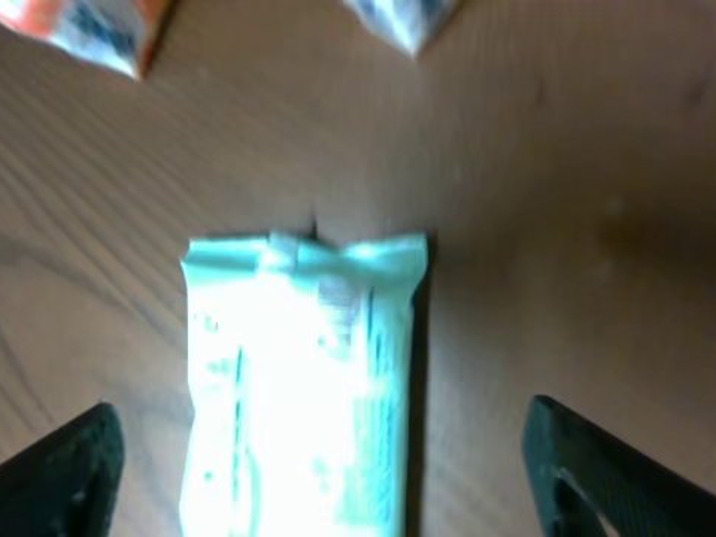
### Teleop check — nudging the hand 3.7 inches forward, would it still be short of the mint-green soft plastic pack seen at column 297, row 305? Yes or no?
No.

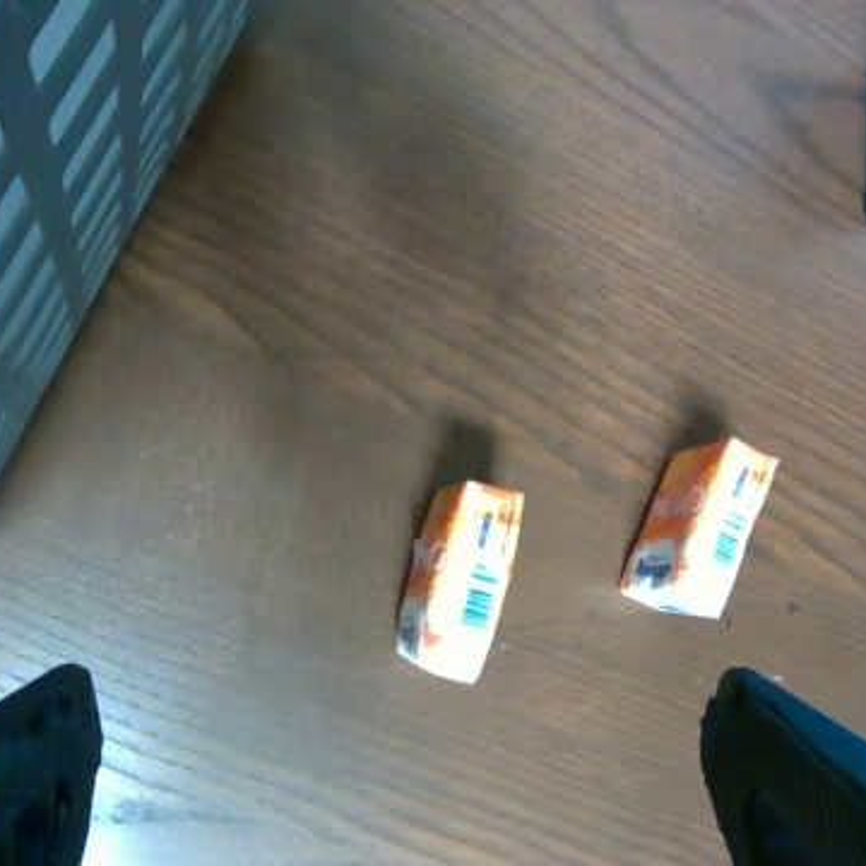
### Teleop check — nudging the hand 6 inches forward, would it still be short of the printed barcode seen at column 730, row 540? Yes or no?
Yes.

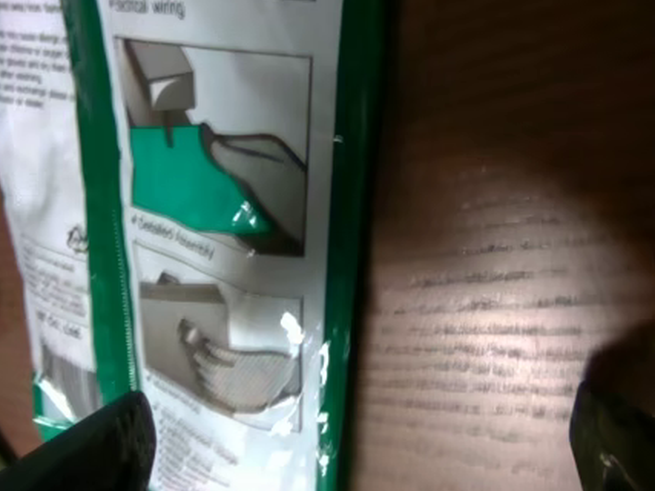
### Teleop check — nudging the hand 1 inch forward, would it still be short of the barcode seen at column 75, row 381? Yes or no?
Yes.

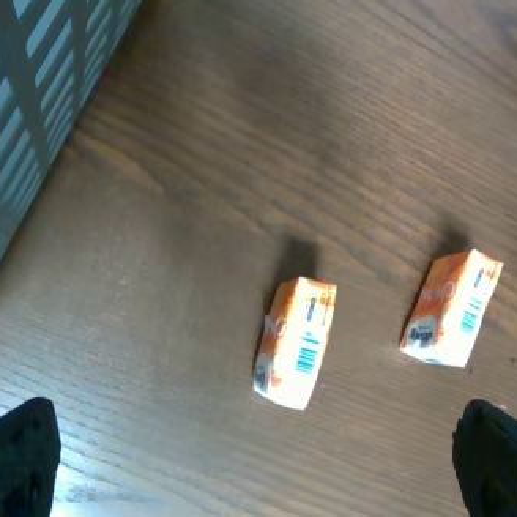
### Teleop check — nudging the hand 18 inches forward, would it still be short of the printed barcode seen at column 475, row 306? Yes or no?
No.

